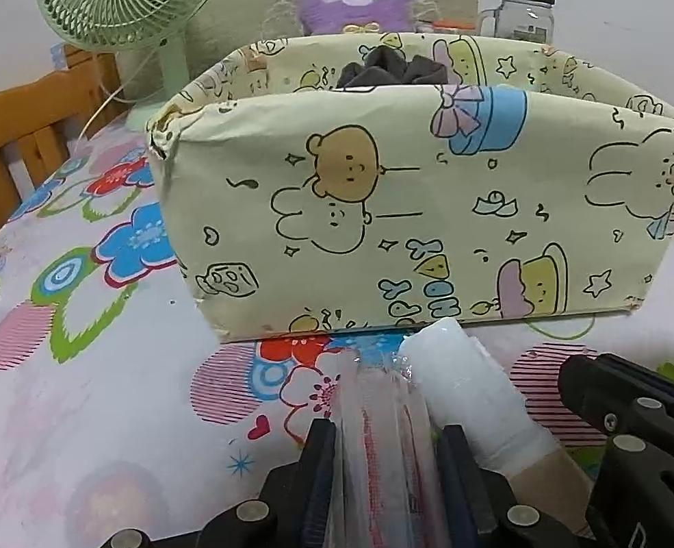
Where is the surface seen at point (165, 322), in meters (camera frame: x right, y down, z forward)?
(-0.083, 0.022, 0.190)

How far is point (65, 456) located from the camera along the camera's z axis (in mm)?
136

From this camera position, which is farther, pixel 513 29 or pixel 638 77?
pixel 638 77

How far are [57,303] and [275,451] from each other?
0.176 meters

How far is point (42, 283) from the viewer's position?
9.16 inches

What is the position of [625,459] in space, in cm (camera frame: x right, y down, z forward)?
(5.0, 3.2, 5.6)

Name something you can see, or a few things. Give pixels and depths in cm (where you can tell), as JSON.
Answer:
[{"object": "yellow cartoon-print box", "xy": [414, 216], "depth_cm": 12.9}, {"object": "white plastic roll", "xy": [467, 386], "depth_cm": 12.9}, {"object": "clear plastic packet", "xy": [393, 531]}, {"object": "glass jar", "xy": [523, 9]}]

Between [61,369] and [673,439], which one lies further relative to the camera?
[61,369]

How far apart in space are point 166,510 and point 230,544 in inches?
3.00

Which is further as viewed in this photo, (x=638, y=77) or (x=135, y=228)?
(x=638, y=77)

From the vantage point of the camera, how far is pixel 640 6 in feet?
1.550

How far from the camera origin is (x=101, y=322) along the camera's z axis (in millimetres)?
196

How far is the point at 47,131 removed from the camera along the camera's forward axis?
572mm

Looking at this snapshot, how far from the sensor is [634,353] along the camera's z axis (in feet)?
0.488

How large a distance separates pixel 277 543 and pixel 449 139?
0.108 m

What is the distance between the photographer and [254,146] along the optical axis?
11.2 cm

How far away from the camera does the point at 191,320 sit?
0.189 meters

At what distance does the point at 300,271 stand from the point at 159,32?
1.300 ft
